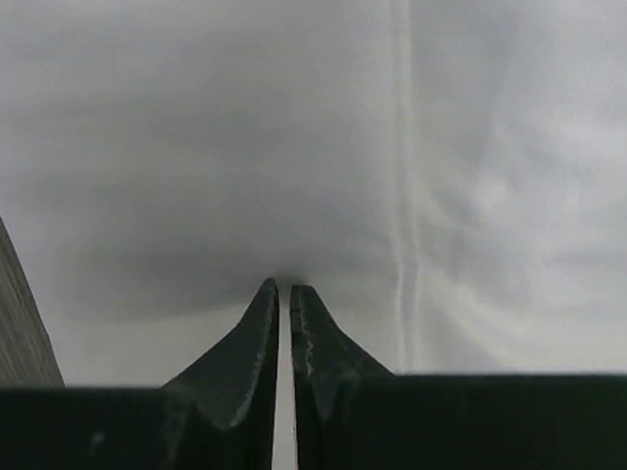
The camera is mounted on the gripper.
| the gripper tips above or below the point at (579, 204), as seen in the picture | below |
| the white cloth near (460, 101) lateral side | right |
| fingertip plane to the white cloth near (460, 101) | 11mm |
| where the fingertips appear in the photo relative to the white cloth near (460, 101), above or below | below |
